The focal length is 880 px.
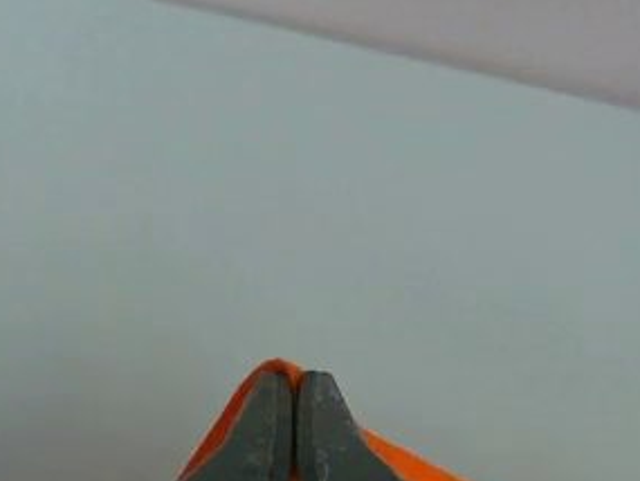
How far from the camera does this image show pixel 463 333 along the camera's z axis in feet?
1.433

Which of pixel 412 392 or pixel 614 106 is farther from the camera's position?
pixel 614 106

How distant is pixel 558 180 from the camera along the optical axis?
0.516 metres

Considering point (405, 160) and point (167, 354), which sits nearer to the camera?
point (167, 354)

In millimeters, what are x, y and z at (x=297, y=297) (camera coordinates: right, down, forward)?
(-11, 26, 404)

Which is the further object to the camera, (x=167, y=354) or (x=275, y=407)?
(x=167, y=354)

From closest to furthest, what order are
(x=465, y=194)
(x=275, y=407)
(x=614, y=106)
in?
(x=275, y=407)
(x=465, y=194)
(x=614, y=106)

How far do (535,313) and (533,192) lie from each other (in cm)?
7.8

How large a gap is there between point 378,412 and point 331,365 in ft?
0.100

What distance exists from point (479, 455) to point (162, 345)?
0.159m

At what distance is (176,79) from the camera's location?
0.429 metres

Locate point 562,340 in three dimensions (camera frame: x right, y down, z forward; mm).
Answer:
(128, 53, 463)

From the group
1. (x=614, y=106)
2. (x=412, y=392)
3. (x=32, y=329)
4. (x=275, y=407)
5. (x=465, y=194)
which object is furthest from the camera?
(x=614, y=106)

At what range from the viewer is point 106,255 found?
1.225 feet

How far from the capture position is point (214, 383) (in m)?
0.369

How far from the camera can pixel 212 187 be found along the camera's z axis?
0.411 m

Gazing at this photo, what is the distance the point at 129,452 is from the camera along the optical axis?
0.340m

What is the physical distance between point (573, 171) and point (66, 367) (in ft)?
1.064

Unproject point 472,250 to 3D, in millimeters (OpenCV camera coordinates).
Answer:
(80, 5, 463)

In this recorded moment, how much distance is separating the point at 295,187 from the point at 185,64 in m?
0.082

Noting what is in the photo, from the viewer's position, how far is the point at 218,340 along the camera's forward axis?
0.378 m

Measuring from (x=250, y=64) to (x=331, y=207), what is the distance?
87 mm

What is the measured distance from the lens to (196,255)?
0.392 metres
